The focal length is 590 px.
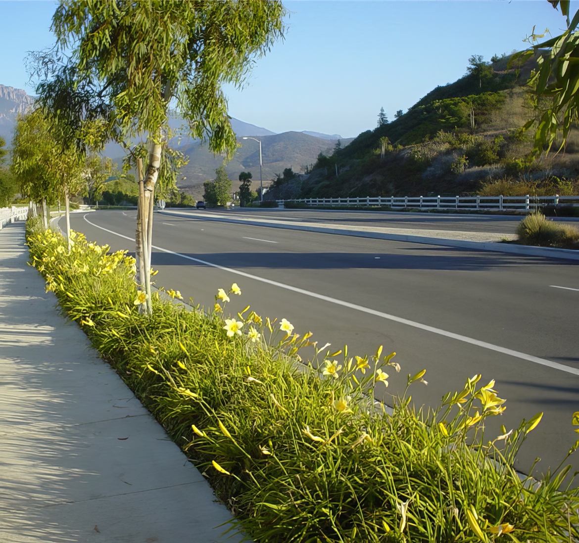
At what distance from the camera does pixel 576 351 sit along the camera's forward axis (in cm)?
626

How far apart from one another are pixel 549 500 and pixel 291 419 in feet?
4.54

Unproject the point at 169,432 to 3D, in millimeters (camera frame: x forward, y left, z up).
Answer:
(4188, 847, -1140)

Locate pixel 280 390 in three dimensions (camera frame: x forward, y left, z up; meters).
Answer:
(3.89, 0.06, -0.78)

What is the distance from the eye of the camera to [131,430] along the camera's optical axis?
420cm

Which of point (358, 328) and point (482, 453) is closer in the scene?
point (482, 453)

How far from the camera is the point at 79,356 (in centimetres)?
609

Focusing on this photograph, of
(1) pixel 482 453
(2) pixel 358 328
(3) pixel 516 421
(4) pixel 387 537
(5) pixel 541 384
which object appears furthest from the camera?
(2) pixel 358 328

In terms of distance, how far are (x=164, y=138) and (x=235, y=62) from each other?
1171 millimetres

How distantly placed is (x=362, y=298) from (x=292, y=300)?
1.13 m

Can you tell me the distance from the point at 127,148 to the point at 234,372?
3517mm

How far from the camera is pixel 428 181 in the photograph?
54969mm

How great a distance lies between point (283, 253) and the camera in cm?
1675

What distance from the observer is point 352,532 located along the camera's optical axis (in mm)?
2463

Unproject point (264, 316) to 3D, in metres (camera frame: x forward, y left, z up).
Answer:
(8.09, 0.34, -0.61)

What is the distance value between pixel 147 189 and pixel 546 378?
181 inches

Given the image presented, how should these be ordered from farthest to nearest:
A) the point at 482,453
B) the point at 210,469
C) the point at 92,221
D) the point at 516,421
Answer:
the point at 92,221, the point at 516,421, the point at 210,469, the point at 482,453

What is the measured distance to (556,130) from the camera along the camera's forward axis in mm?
2125

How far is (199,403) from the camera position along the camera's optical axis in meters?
4.17

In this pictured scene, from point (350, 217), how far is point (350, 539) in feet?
112

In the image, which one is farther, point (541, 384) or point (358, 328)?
point (358, 328)

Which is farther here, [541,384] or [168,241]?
[168,241]

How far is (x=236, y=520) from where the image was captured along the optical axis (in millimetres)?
3051
